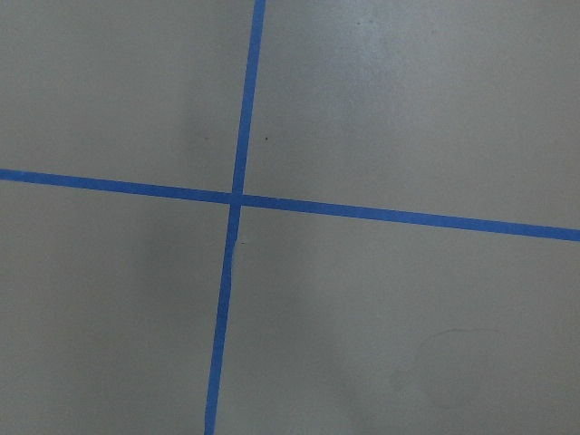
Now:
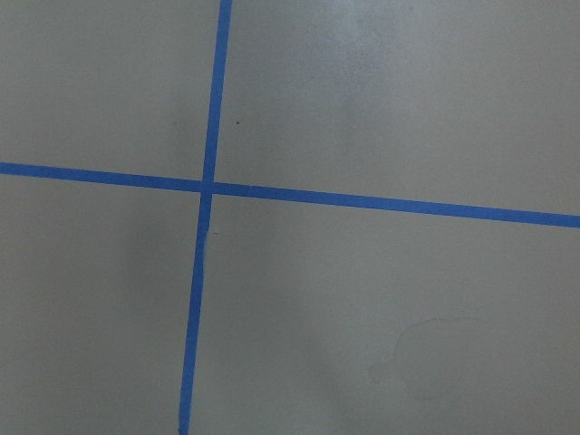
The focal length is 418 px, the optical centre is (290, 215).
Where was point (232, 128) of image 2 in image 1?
[261, 143]
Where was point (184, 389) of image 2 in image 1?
[211, 393]
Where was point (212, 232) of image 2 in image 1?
[240, 242]
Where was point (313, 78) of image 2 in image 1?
[338, 97]
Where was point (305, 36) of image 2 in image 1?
[332, 57]
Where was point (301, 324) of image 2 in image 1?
[324, 332]
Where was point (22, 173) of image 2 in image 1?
[60, 184]
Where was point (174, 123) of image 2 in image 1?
[206, 138]
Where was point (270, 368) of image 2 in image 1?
[294, 374]
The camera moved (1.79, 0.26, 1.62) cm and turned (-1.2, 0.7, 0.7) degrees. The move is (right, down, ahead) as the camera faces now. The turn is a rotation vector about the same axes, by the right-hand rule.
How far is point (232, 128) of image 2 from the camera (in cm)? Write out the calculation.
In image 1: (261, 143)
Lens distortion: small
Without the rotation = (261, 143) rotated by (1.2, -0.7, -0.7) degrees = (255, 134)
Parallax in x = 255 - 232 = 23 px
Pixels from centre = 255 - 290 = -35 px
Depth = (focal length * move right - pixels from centre * move ahead) / parallax = (418 * 1.79 - (-35) * 1.62) / 23 = (748.22 - (-56.7)) / 23 = 804.92 / 23 = 35.0 cm
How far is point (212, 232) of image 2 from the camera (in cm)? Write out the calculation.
In image 1: (240, 242)
Lens distortion: small
Without the rotation = (240, 242) rotated by (1.2, -0.7, -0.7) degrees = (235, 234)
Parallax in x = 235 - 212 = 23 px
Pixels from centre = 235 - 290 = -55 px
Depth = (focal length * move right - pixels from centre * move ahead) / parallax = (418 * 1.79 - (-55) * 1.62) / 23 = (748.22 - (-89.1)) / 23 = 837.32 / 23 = 36.4 cm
